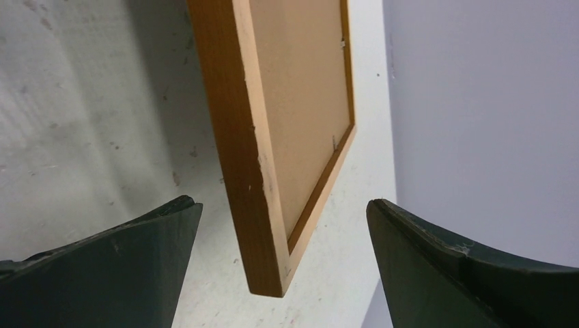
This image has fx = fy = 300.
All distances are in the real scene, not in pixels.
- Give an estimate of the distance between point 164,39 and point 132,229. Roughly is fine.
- 0.15 m
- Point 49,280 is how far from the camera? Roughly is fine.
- 0.06 m
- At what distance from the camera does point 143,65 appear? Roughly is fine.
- 0.18 m
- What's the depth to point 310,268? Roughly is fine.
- 0.39 m
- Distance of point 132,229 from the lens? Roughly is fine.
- 0.09 m
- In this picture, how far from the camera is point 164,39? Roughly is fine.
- 0.19 m
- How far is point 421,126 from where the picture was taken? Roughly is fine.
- 0.69 m
